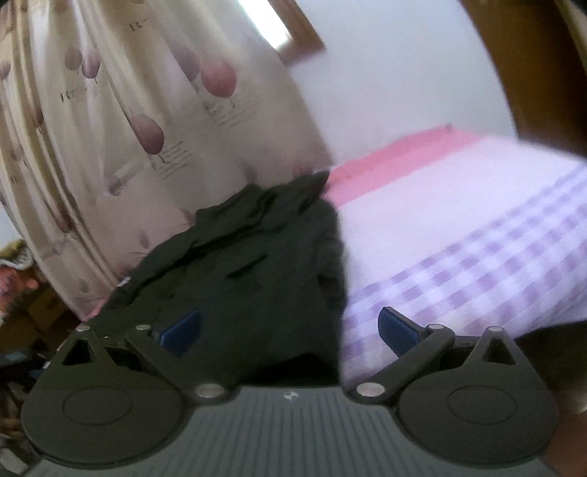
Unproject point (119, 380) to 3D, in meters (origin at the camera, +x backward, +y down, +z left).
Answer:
(-0.051, 0.032, 0.043)

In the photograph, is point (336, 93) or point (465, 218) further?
point (336, 93)

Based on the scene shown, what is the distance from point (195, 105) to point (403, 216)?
2.205 feet

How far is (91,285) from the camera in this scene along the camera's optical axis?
1.051 m

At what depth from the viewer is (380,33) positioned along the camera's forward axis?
1.806ft

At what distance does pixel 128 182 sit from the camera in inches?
32.28

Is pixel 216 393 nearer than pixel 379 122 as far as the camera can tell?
Yes

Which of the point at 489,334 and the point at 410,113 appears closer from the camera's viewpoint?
the point at 489,334

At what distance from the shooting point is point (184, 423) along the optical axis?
43 millimetres

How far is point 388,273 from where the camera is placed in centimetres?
22.0

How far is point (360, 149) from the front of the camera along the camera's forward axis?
716 millimetres

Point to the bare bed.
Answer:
[477, 239]

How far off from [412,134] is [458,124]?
157 millimetres

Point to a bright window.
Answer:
[271, 26]

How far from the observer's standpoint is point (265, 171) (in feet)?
2.470

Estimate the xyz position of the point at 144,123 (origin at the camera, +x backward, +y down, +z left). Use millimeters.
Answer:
(-657, -369, 446)

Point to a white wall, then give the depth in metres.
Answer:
[385,73], 0.607 metres

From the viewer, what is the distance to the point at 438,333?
0.084m

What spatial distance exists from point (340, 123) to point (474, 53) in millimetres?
490

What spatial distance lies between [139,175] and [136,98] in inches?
10.82

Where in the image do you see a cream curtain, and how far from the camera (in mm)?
(109, 109), 706 mm
